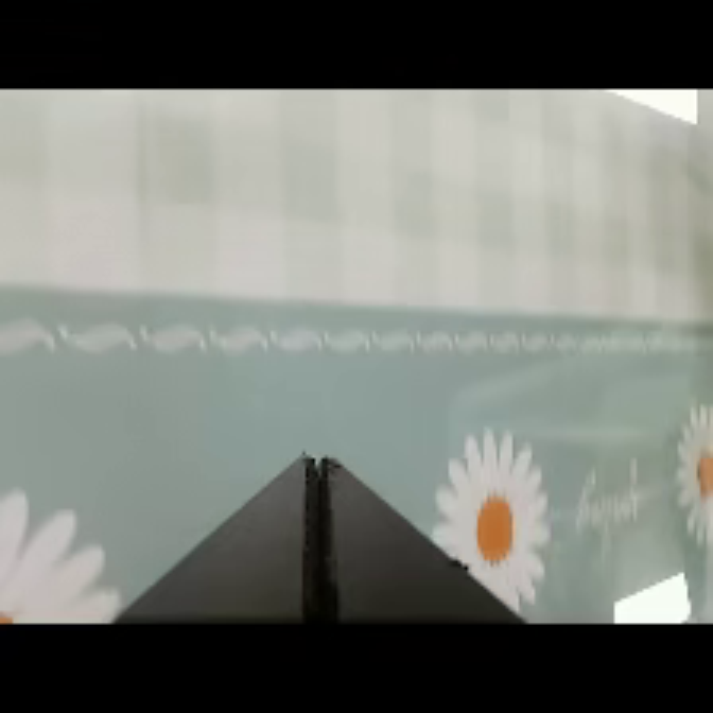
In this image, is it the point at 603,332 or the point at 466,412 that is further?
the point at 603,332

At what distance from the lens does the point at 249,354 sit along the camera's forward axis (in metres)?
0.364

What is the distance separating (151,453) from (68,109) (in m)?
0.146

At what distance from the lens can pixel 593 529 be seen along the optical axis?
1.780ft

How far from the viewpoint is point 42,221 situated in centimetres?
30.2

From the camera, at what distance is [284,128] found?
0.383 metres

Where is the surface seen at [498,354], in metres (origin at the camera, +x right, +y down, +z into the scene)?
(0.105, -0.009, 0.486)

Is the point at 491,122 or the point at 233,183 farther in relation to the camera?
the point at 491,122

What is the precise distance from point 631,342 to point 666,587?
19.6 centimetres

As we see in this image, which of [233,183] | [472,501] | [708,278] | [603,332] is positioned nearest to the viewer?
[233,183]

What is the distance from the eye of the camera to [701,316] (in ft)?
2.209

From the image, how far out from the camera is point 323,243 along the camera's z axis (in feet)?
1.301

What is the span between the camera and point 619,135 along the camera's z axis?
596 mm

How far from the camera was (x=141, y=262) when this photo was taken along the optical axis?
33.0 centimetres

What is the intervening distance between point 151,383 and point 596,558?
14.35 inches

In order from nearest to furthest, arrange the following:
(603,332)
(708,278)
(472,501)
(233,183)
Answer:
(233,183), (472,501), (603,332), (708,278)

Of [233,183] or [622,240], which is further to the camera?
[622,240]

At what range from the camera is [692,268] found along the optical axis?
66.7cm

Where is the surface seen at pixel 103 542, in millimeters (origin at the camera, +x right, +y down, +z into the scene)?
(-93, 71, 312)

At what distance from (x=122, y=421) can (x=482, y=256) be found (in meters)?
0.260

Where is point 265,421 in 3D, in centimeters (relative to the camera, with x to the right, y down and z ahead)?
(-3.2, 2.5, 36.7)

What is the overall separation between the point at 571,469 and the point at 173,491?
307 millimetres

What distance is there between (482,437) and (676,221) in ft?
1.049
